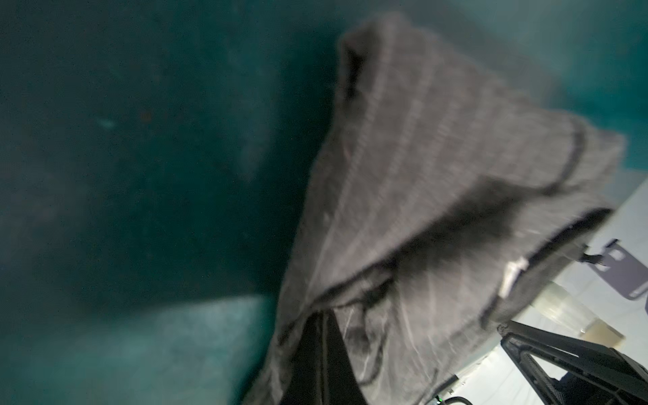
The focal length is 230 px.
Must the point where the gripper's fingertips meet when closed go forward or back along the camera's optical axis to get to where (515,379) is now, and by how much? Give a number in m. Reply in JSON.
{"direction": "forward", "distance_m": 0.481}

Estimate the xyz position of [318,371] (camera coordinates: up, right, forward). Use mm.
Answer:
(-48, -1, 67)

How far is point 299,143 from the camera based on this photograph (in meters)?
0.064

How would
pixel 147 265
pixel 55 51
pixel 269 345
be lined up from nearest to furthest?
pixel 55 51 < pixel 147 265 < pixel 269 345

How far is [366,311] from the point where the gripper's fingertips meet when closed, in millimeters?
29

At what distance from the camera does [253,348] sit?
0.103 metres

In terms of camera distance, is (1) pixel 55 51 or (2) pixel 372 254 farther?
(2) pixel 372 254

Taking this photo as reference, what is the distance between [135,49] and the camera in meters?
0.041

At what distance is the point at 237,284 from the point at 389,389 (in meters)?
0.138

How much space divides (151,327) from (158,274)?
0.021 meters

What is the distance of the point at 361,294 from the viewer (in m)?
0.104

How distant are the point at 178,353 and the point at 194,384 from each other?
24 mm

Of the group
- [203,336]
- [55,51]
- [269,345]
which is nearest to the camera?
[55,51]

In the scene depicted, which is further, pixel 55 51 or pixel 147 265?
pixel 147 265

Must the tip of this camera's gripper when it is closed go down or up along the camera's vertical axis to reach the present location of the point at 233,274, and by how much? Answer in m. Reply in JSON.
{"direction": "up", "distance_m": 0.027}

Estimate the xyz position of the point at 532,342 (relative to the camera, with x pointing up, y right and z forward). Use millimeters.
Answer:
(-127, 200, 213)

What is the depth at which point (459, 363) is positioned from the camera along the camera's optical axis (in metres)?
0.188

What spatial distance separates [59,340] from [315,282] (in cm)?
7.1

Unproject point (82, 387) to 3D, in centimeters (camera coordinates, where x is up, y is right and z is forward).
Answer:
(-5.6, -7.5, 7.1)

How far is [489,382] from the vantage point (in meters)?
0.612

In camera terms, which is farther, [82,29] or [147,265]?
[147,265]

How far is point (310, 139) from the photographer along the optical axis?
0.214 feet

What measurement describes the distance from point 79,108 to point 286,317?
0.080 m

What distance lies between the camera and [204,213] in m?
0.062

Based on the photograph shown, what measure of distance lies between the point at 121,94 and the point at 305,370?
0.253 feet

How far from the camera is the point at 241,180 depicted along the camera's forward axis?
0.204 ft

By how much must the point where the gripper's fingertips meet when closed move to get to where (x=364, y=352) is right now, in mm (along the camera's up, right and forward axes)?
(-27, 25, 29)
